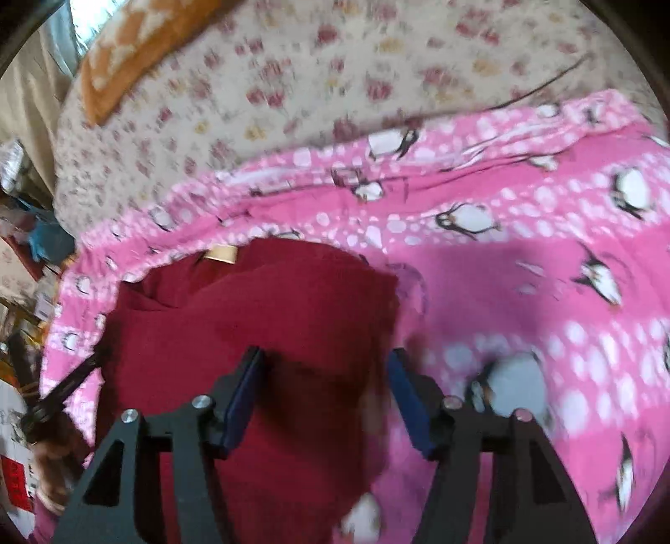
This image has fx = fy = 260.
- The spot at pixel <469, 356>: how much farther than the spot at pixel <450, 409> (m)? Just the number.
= 0.052
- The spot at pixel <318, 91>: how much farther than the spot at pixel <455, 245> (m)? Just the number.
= 0.041
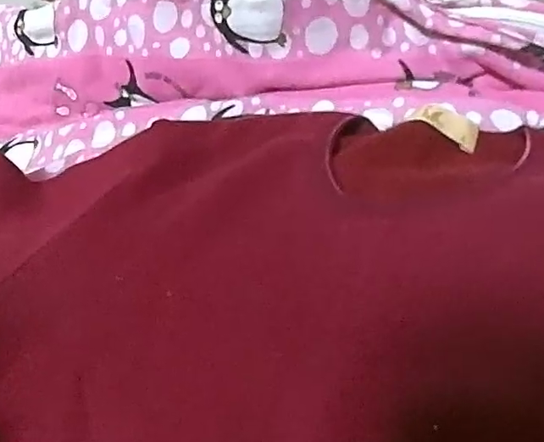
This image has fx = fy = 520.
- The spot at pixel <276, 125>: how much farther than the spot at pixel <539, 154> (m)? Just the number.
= 0.065
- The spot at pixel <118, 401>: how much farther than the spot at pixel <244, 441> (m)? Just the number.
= 0.022
